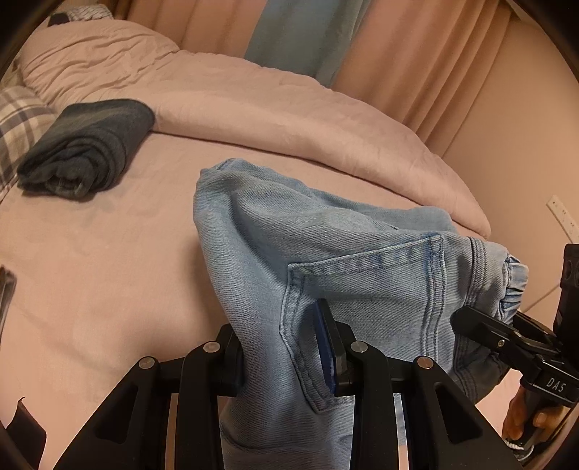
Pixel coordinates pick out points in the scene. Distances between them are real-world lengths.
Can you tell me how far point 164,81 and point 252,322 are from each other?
0.707 meters

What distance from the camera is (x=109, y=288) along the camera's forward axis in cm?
16.5

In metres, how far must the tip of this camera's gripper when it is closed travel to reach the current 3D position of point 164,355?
0.124

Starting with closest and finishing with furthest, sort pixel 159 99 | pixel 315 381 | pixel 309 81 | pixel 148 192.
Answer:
pixel 315 381
pixel 148 192
pixel 159 99
pixel 309 81

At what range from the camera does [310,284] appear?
0.407ft

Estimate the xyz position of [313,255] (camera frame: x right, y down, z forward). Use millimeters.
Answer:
(14, 6, 121)

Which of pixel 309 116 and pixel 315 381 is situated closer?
pixel 315 381

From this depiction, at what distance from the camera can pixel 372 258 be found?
11.6cm

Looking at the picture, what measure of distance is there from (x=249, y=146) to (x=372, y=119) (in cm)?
61.1

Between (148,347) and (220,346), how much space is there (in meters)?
0.130

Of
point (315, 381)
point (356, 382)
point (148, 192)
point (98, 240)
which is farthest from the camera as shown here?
point (148, 192)

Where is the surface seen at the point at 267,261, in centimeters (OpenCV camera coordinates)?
(-1.2, 1.0, 12.8)

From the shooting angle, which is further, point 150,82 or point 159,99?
point 150,82

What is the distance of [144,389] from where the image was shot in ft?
0.159

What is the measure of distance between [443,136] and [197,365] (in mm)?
1674

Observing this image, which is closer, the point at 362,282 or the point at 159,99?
the point at 362,282

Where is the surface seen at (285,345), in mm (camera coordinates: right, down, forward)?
(-1, 53, 110)

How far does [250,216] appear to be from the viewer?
0.410 ft

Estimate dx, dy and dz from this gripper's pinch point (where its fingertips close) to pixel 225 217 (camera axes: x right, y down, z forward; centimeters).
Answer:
(-3.8, -5.2, 0.1)

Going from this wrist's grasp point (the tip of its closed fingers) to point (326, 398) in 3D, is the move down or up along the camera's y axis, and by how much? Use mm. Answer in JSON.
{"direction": "down", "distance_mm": 53}

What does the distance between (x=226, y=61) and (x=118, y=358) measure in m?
1.057

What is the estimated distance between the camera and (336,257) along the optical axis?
4.68 inches

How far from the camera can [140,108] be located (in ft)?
0.902

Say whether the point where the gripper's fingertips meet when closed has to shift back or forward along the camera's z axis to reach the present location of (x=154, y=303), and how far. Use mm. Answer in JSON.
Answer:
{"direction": "forward", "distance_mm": 47}

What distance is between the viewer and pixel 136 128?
0.839 feet

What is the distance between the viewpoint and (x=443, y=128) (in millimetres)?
1049

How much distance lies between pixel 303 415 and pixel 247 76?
0.947 metres
